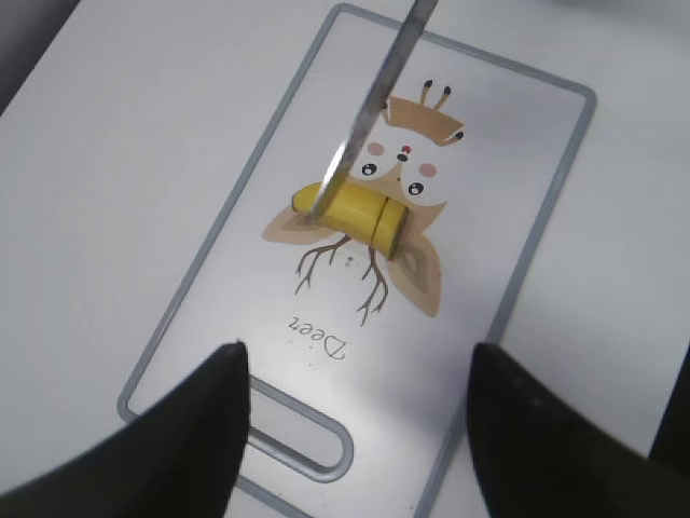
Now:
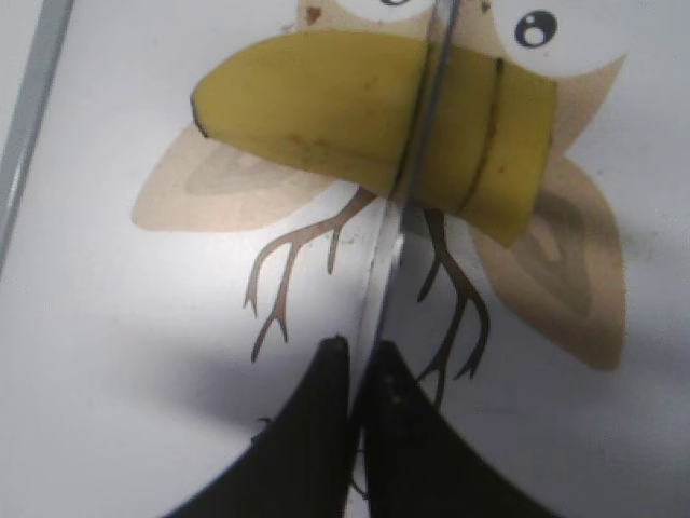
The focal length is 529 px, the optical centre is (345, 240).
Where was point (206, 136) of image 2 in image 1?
[294, 210]
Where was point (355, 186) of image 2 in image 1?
[344, 234]
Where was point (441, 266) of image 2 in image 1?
[372, 267]
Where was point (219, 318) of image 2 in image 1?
[285, 276]
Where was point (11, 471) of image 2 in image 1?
[194, 325]
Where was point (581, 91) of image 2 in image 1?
[430, 211]
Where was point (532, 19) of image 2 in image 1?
[414, 185]
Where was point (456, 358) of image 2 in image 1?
[373, 304]
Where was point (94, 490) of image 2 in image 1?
[224, 337]
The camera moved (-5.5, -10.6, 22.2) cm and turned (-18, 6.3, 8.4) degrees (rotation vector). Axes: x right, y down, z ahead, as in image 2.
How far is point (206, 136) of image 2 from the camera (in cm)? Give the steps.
In image 1: (294, 210)
Lens distortion: small
Without the rotation = (294, 210) rotated by (18, -6.3, -8.4) degrees = (211, 46)
Parallax in y = 46 - 136 = -90 px
Pixels from centre = 46 - 240 = -194 px
Depth = (focal length · move down - pixels from centre · move ahead) / parallax = (529 · (-10.6) - (-194) · 22.2) / (-90) = (-5607.4 - (-4306.8)) / (-90) = -1300.6 / (-90) = 14.5 cm
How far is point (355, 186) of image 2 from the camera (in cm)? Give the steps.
In image 1: (344, 234)
Lens distortion: small
Without the rotation = (344, 234) rotated by (18, -6.3, -8.4) degrees = (270, 66)
Parallax in y = 66 - 186 = -120 px
Pixels from centre = 66 - 240 = -174 px
Depth = (focal length · move down - pixels from centre · move ahead) / parallax = (529 · (-10.6) - (-174) · 22.2) / (-120) = (-5607.4 - (-3862.8)) / (-120) = -1744.6 / (-120) = 14.5 cm
